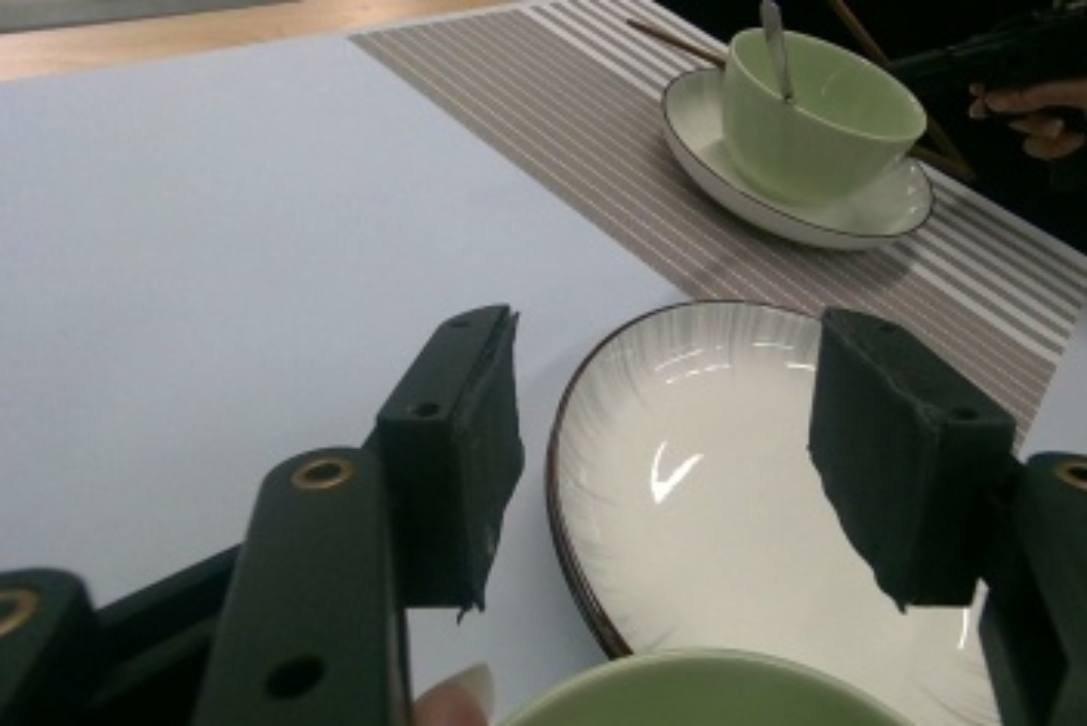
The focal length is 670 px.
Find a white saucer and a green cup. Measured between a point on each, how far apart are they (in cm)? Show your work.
White saucer: pixel (872, 223), depth ~ 40.6 cm
Green cup: pixel (813, 146), depth ~ 35.8 cm
Offset in the image plane ~ 5.9 cm
Depth offset = 40.6 - 35.8 = 4.8 cm
Distance = sqrt(offset in the image plane**2 + depth offset**2) = sqrt(5.9**2 + 4.8**2) = 7.6 cm
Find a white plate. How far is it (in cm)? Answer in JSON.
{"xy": [702, 548], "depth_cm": 23.0}
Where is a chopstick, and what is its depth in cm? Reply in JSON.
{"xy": [684, 47], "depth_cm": 51.9}
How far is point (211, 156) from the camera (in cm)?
31.1
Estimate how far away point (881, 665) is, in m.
0.216
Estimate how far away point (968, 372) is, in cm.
35.8
